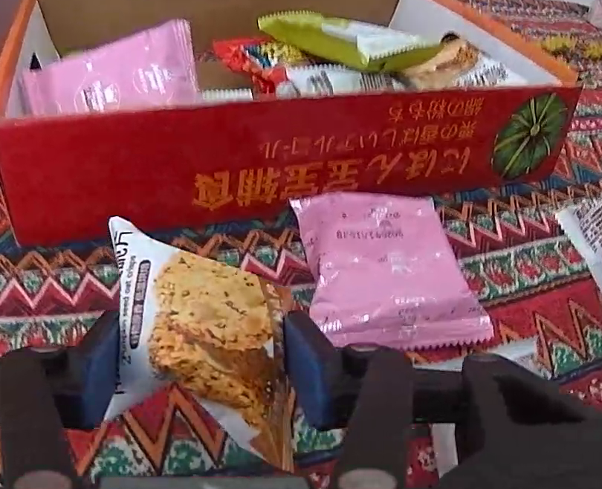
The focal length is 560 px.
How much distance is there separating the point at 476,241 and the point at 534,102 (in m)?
0.085

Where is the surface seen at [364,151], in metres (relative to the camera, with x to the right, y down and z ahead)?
(0.031, -0.044, 0.265)

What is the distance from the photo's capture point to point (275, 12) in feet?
1.392

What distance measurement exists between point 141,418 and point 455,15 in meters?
0.364

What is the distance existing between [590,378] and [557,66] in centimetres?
19.5

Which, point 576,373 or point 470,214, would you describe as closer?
point 576,373

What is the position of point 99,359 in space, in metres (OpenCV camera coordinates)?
(-0.041, 0.025, 0.109)

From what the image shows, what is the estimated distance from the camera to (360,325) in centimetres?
21.4

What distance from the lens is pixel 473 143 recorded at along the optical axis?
289 mm

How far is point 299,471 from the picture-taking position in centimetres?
17.4

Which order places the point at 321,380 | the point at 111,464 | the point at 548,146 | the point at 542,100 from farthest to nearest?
the point at 548,146 > the point at 542,100 > the point at 111,464 > the point at 321,380

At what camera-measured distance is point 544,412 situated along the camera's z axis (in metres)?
0.086

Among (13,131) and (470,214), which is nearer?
(13,131)

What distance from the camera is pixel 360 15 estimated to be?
0.454 metres

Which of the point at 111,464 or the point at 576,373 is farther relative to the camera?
the point at 576,373

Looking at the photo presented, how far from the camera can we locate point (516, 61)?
34.2 centimetres

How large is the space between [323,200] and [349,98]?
0.159 ft

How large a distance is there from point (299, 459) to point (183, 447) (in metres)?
0.039

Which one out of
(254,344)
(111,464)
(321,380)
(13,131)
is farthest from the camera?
(13,131)

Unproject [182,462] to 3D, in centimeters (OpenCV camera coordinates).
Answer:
(-3.7, 7.3, 17.1)

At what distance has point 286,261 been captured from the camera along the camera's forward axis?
255 mm

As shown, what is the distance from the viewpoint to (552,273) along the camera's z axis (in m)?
0.267
